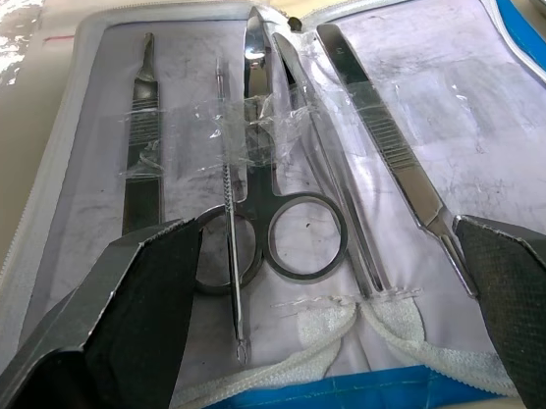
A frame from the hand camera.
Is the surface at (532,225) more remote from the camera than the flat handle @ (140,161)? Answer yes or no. No.
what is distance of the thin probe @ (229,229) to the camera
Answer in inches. Around 4.1 in.
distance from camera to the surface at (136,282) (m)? Around 0.066 m.
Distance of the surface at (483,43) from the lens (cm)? Around 14.7 cm.
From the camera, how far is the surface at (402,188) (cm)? Around 10.9 cm.
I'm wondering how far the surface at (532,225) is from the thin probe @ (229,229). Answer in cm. Around 8.2 cm.
